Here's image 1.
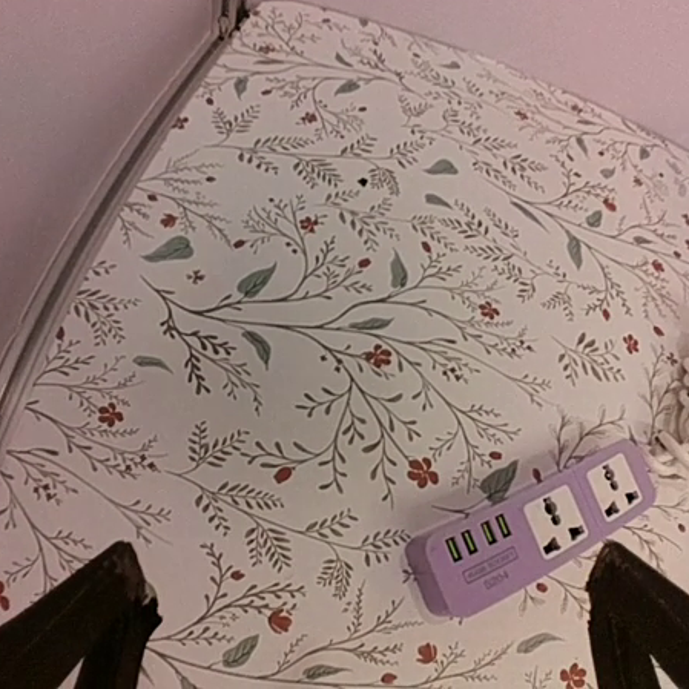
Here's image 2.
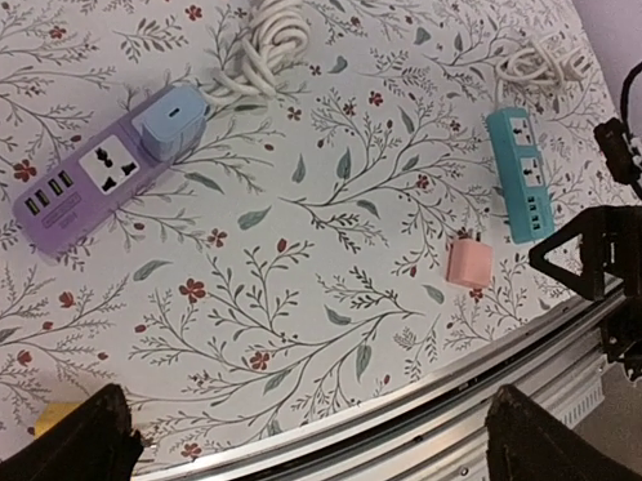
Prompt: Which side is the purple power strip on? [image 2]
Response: left

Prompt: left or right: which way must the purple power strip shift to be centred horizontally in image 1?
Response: left

